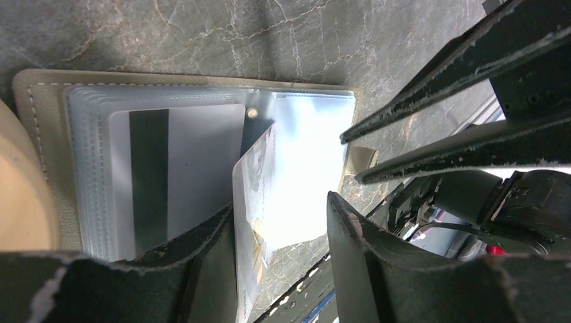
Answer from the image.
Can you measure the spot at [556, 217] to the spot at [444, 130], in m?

0.130 meters

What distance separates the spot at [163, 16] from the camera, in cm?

9.9 centimeters

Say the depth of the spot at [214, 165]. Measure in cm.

11.7 centimeters

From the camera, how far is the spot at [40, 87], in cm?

8.5 centimeters

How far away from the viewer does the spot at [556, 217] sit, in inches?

10.1 inches

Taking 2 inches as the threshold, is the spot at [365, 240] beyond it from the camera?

yep

